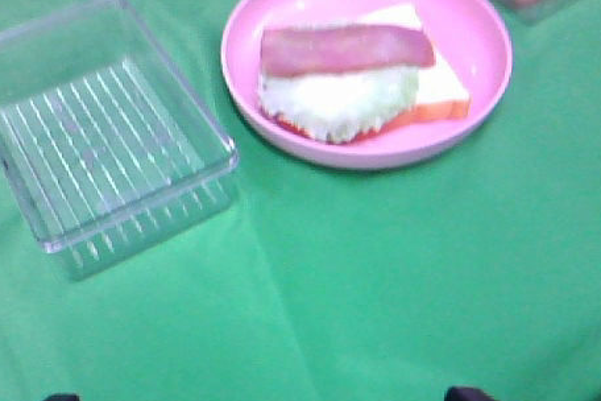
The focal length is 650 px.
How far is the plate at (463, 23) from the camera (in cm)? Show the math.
Real span ~ 20.2 cm
Edges: (223, 73), (510, 73)
Span in pixels = 510 - 223 = 287 px
Distance = focal length * real span / span in pixels = 650 * 20.2 / 287 = 45.7 cm
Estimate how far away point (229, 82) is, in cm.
46.4
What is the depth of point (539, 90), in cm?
49.0
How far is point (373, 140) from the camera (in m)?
0.46
